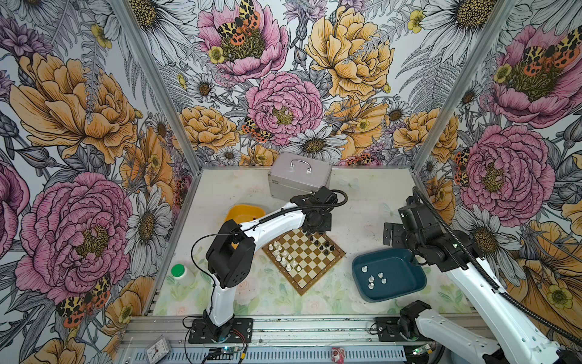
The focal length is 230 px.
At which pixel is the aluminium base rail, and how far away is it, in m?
(348, 329), 0.768 m
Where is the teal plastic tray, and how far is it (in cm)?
(378, 277), 86.4 cm
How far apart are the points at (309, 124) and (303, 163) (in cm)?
21.7
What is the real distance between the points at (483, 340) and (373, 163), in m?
0.92
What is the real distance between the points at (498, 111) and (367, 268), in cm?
70.7
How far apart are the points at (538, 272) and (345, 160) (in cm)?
84.4
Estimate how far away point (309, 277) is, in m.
0.85
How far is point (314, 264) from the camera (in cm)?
88.7
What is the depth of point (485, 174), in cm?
83.1
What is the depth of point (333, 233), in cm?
99.6
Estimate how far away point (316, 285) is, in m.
0.85
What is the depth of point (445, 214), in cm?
105.3
